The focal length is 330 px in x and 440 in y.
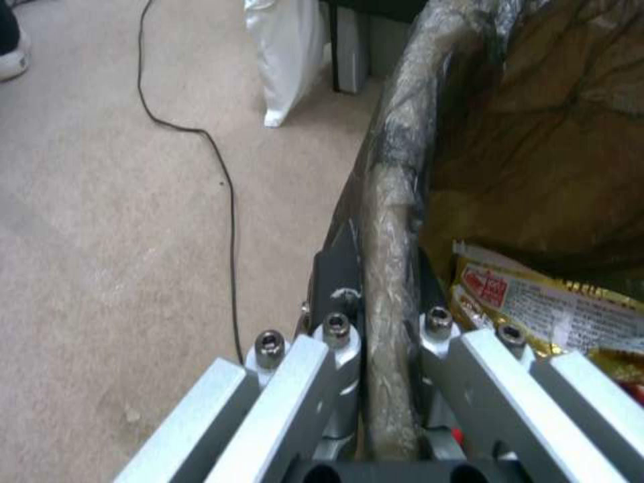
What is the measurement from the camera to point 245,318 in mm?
562

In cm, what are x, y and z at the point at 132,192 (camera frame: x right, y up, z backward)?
(-43.3, 8.8, -74.0)

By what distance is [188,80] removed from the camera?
0.97m

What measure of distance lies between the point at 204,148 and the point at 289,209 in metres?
0.28

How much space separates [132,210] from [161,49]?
0.58 metres

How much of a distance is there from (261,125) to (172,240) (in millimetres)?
315

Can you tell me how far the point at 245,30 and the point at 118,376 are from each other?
0.92 m

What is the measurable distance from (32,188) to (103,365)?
18.73 inches

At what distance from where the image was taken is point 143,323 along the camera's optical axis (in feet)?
1.87

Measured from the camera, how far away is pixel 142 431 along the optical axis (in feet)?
1.58

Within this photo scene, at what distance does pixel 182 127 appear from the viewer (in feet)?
2.80

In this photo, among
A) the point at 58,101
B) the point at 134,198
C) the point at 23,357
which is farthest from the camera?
the point at 58,101

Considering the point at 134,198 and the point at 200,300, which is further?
the point at 134,198

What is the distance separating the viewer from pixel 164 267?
62.7 cm

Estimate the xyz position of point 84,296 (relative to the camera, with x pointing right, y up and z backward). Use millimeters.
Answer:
(-444, -74, -605)

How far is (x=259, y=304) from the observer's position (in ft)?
1.88

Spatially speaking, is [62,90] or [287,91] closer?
[287,91]

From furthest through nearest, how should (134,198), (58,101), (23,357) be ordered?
(58,101)
(134,198)
(23,357)

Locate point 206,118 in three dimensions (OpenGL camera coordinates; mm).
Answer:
(-306, 248, -863)

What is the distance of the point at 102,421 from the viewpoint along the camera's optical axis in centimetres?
49.0

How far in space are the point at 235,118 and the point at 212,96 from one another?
11.6cm

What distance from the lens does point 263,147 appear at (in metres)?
0.79

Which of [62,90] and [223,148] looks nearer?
[223,148]
